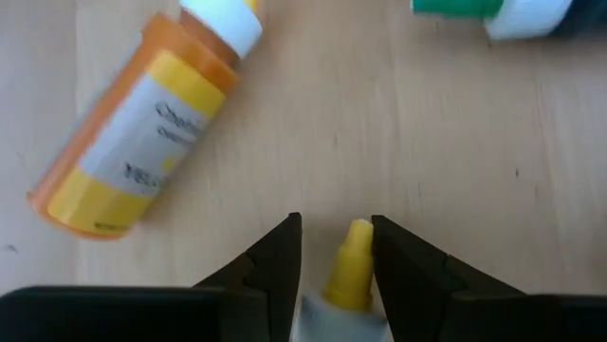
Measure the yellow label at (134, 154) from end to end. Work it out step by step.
Real size ≈ 6.4 cm
Edge pixels: (80, 229), (196, 71)
Apparent size = √((196 − 80)² + (229 − 71)²) = 196 px
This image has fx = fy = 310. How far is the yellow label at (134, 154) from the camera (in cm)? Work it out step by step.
Depth = focal length × real size ÷ apparent size = 310 × 6.4 ÷ 196 = 10.1 cm
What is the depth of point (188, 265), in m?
0.123
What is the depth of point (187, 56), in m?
0.097
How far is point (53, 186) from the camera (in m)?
0.096
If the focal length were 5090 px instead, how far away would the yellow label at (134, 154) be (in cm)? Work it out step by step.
Depth = focal length × real size ÷ apparent size = 5090 × 6.4 ÷ 196 = 166.2 cm
